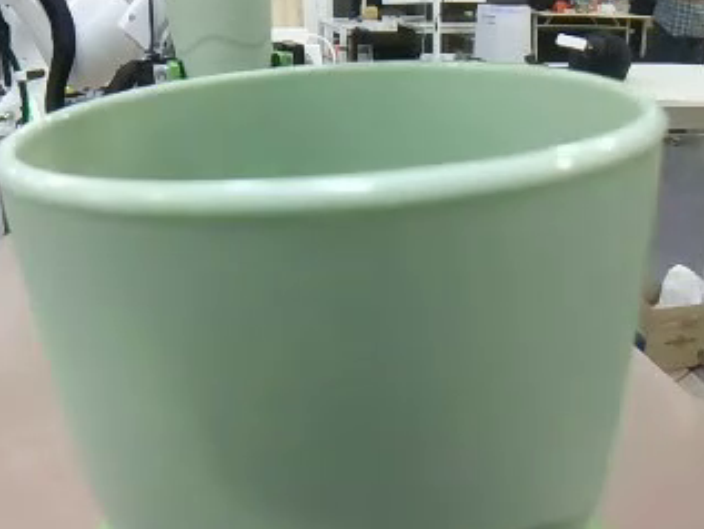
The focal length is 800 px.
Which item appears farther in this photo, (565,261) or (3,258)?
(3,258)

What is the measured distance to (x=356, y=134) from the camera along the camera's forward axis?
121 mm

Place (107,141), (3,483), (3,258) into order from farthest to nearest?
(3,258) → (3,483) → (107,141)

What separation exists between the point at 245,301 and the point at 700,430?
0.55m

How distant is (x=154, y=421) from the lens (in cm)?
7.1

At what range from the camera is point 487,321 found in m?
0.07

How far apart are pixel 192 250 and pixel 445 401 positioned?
2.6cm

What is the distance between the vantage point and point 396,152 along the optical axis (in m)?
0.12

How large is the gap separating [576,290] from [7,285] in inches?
32.50

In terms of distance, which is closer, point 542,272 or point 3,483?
point 542,272

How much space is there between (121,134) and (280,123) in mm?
26

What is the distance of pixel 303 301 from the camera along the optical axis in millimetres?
62

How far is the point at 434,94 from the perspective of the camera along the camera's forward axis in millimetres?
116

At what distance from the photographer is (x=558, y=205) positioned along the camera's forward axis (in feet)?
0.21

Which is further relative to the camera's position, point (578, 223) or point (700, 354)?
point (700, 354)

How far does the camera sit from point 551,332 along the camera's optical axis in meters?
0.07

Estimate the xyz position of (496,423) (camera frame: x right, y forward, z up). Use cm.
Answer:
(1.3, 7.1, -1.5)

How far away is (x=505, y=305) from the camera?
0.07 meters

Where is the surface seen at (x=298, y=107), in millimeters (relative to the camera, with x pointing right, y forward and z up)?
(-8, 119, 24)

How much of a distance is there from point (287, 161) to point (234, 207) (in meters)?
0.06

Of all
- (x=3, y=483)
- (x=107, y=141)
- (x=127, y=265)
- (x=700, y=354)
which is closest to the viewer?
(x=127, y=265)

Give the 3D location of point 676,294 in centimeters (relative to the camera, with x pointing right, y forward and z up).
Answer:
(103.9, 239.4, -9.5)

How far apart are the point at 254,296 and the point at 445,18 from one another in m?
5.45
